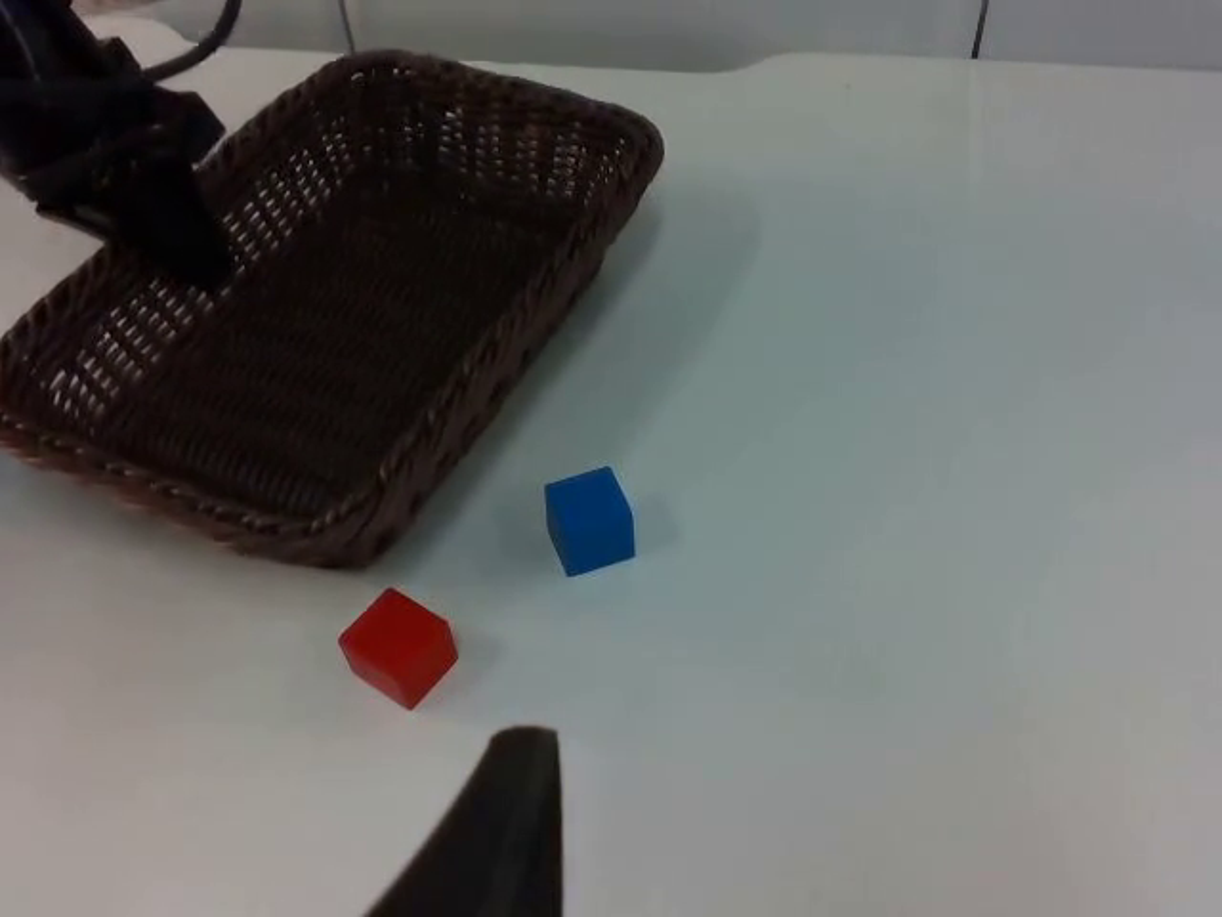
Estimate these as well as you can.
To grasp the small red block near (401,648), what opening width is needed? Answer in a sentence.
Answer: A grasp on the small red block near (401,648) requires a jaw opening of about 3.8 centimeters.
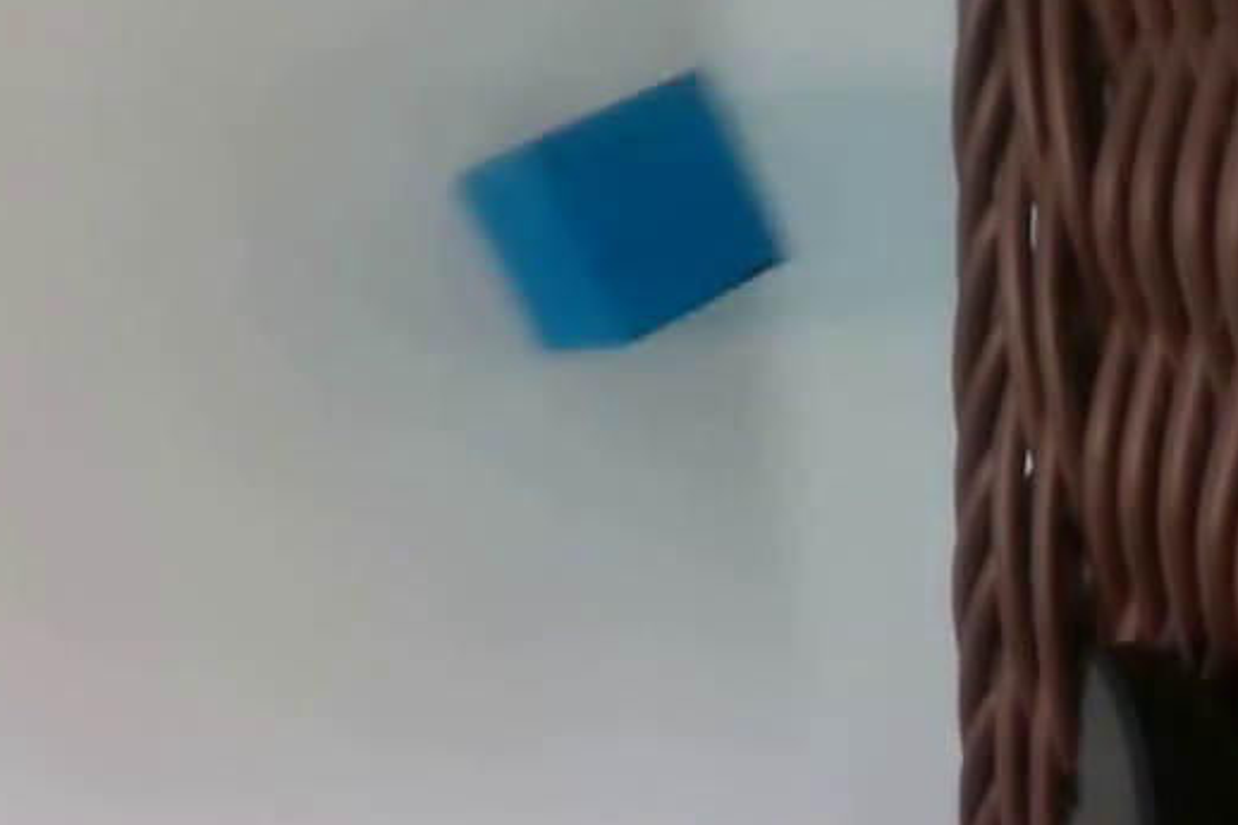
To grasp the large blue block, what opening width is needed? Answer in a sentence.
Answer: A grasp on the large blue block requires a jaw opening of about 6.3 centimeters.
